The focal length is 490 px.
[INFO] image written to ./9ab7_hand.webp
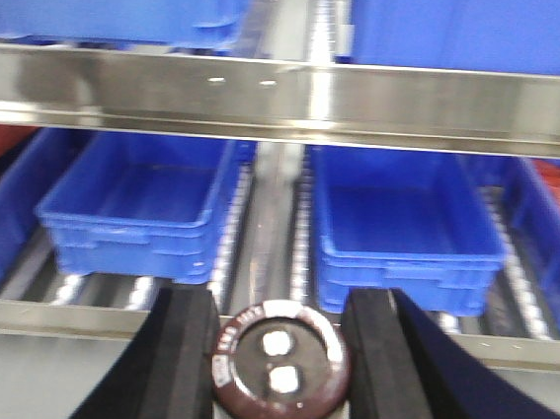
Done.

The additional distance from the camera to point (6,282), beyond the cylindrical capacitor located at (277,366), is 0.965 meters.
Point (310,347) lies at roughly 0.103 meters from the camera.
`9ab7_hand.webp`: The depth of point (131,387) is 0.083 meters.
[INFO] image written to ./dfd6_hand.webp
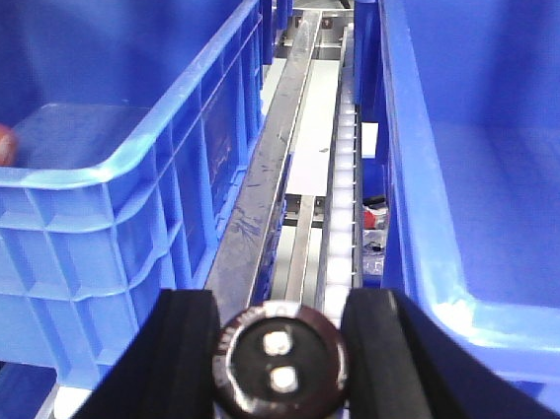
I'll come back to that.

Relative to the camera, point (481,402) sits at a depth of 0.073 meters.
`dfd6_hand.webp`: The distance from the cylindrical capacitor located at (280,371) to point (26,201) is 0.185 meters.
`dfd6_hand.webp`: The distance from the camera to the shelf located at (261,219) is 0.442 meters.
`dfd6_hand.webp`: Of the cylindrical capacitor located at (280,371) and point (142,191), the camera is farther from point (142,191).
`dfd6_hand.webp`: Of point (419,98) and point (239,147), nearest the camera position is point (419,98).
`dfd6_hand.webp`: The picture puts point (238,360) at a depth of 0.095 meters.
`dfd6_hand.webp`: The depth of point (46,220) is 0.233 meters.
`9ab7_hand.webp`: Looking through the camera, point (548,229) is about 0.900 meters away.
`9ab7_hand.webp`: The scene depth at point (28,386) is 1.149 meters.
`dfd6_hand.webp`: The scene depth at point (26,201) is 0.231 meters.
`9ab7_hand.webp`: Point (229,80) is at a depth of 0.578 meters.
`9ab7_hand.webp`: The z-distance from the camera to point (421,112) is 0.588 meters.
